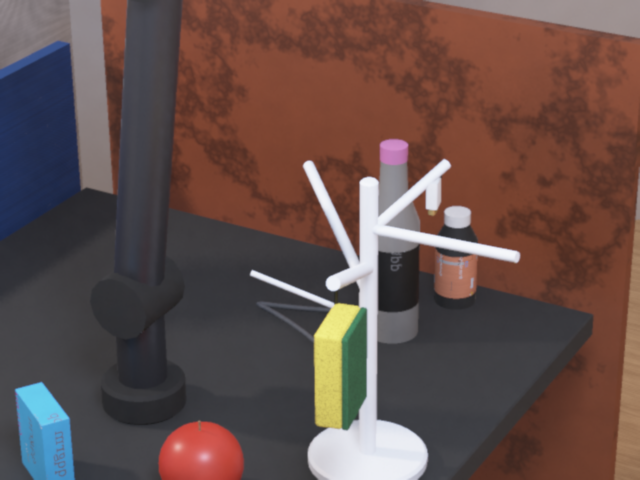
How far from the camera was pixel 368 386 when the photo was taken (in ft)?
5.691

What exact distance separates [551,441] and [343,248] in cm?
63.2

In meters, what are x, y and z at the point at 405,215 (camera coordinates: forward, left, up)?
(1.935, -0.093, 0.027)

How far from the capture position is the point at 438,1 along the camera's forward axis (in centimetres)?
408.6

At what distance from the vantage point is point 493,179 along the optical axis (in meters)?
2.136

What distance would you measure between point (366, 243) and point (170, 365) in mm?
330

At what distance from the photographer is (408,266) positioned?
6.422 ft

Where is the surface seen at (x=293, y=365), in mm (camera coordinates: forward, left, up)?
(1955, 29, -139)

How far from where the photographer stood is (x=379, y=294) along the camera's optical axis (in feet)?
6.471

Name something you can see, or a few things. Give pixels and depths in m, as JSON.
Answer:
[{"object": "box", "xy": [44, 434], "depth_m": 1.695}, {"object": "bottle", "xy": [456, 264], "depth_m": 2.038}]

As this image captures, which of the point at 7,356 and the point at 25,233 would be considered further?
the point at 25,233

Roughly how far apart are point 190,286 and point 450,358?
1.135ft

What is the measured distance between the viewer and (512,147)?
210.5 centimetres

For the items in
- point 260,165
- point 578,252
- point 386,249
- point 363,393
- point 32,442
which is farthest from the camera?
point 260,165

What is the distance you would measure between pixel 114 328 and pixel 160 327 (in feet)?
0.161

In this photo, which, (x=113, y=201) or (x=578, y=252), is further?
(x=113, y=201)

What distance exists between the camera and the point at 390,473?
5.715 ft

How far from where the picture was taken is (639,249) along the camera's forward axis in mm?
4242
